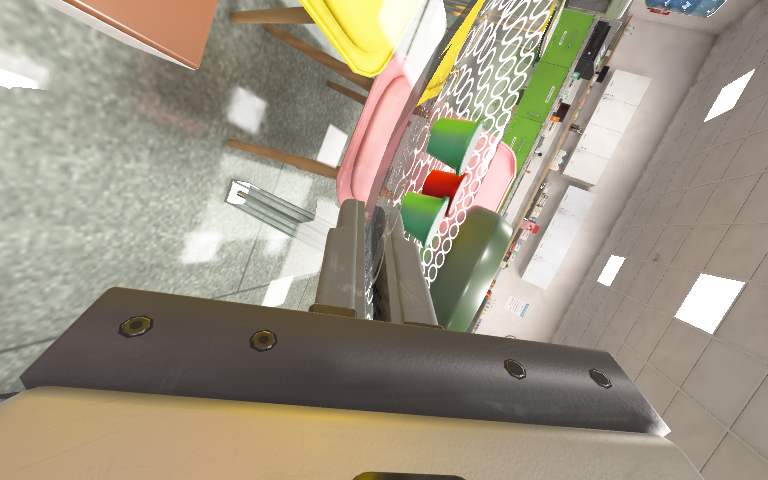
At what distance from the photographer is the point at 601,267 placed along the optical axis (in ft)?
18.561

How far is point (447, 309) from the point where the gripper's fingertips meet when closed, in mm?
409

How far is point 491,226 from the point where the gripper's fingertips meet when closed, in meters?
0.431

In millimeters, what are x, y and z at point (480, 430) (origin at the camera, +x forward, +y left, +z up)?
(52, -16, -31)

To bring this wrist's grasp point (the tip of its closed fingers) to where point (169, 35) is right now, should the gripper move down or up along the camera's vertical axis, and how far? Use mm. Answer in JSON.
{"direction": "up", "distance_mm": 20}

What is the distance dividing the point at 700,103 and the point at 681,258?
3115 millimetres

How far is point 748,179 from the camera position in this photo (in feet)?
10.391

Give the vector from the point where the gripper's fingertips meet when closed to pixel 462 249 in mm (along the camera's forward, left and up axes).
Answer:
(363, -136, -25)

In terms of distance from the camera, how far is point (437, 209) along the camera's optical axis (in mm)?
204

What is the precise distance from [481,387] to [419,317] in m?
0.031

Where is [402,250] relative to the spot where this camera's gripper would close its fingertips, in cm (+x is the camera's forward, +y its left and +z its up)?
(-3.6, -1.5, -1.3)

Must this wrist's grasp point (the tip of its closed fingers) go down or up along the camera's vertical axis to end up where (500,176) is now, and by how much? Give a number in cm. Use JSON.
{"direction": "up", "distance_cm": 22.5}

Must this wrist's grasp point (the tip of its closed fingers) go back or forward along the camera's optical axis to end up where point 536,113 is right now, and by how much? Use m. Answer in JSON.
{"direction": "forward", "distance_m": 2.996}

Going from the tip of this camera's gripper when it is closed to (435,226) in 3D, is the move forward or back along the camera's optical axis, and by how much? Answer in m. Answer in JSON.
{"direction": "forward", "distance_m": 0.068}

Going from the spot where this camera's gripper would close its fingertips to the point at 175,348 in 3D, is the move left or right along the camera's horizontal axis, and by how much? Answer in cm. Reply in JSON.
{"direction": "left", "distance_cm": 2.6}

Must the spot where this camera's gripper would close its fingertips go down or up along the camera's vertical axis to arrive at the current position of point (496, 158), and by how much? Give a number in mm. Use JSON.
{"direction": "up", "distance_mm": 288}

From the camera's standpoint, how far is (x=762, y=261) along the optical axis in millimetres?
2582

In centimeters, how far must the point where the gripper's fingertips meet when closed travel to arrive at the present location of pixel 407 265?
4.9

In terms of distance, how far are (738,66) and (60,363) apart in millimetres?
7004

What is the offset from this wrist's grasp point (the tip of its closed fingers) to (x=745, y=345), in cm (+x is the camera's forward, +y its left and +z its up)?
(223.6, -275.8, -81.2)
